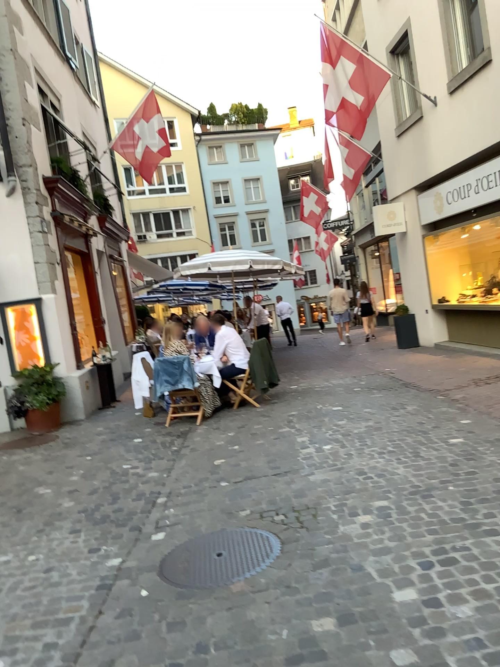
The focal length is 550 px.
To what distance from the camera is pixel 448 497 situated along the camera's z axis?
3.52 metres

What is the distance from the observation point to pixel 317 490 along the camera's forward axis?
13.2 ft

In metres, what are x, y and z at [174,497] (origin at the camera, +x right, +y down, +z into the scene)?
(-0.59, 1.35, 4.38)

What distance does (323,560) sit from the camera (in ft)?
9.75

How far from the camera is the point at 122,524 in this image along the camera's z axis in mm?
3951

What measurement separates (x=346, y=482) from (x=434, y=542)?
1.14m

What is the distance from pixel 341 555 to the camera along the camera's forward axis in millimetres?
2990

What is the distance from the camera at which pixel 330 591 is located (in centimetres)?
265

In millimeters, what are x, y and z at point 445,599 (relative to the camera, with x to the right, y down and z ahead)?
(863, 1199, 2438)

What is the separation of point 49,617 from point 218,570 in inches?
35.0

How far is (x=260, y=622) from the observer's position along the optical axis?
249 centimetres

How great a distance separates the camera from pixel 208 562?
10.3 feet

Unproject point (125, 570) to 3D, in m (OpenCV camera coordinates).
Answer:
(-0.72, 1.43, 3.24)

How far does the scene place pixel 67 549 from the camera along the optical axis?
3.59 metres
